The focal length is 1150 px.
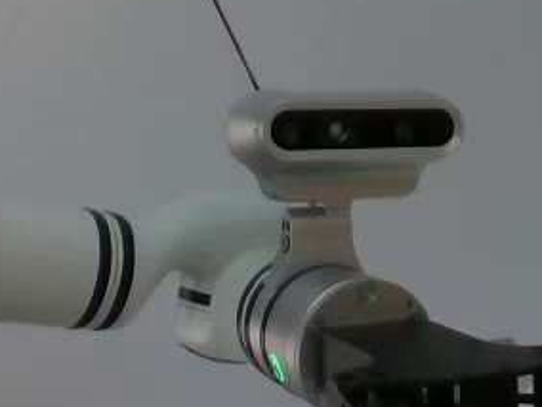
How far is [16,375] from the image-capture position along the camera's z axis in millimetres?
896

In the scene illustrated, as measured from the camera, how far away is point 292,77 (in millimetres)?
900

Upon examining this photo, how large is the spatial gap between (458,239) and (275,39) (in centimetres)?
21.5

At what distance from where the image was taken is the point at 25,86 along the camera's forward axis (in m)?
0.885

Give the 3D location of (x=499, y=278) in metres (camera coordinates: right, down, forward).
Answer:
(0.183, 0.060, 0.918)

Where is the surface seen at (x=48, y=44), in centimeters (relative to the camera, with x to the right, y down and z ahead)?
(-16.6, -11.9, 88.5)

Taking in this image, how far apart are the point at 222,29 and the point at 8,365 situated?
29.9cm

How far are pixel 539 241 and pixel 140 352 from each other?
32.5 cm

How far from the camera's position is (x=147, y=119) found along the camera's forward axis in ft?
2.929

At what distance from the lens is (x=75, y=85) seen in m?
0.887

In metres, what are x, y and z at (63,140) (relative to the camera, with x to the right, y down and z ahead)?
(-0.155, -0.048, 0.888)

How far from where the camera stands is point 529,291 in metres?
0.920

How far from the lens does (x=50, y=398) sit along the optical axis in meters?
0.898

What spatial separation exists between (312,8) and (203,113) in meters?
0.118

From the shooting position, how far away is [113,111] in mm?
890

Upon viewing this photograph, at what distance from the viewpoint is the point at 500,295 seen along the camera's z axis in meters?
0.919

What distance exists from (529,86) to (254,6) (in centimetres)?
22.8

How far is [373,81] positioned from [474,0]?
0.104 m
